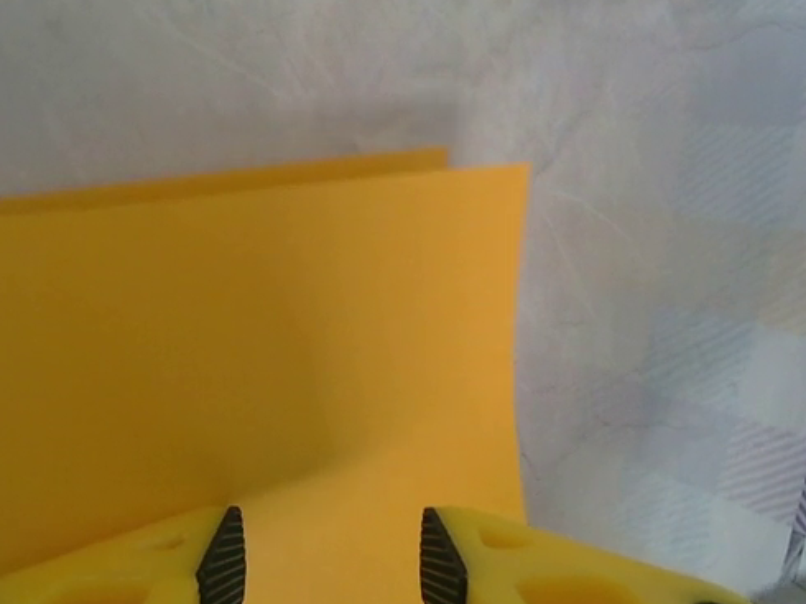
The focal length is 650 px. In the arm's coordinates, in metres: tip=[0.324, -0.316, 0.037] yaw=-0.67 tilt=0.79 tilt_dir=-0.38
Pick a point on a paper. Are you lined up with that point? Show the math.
Paper: at (290, 351)
Where the gripper would land if lowered vertically: (247, 487)
Error right in the picture: about 0.010 m
Error up in the picture: about 0.022 m
Picture right, in the arm's axes = (cos(yaw), sin(yaw)) = (cos(-0.67), sin(-0.67)) = (0.784, -0.621)
Picture up, in the arm's axes = (-sin(yaw), cos(yaw)) = (0.621, 0.784)
Move = error right * picture right + error up * picture up = 0.010 * (0.784, -0.621) + 0.022 * (0.621, 0.784) = (0.022, 0.011) m
Target = tip + move = (0.324, -0.316) + (0.022, 0.011) = (0.346, -0.305) m
Length of the move = sqrt(0.022^2 + 0.011^2) = 0.025 m
Lined up (within 0.02 m)? 0.025 >= 0.02, so no
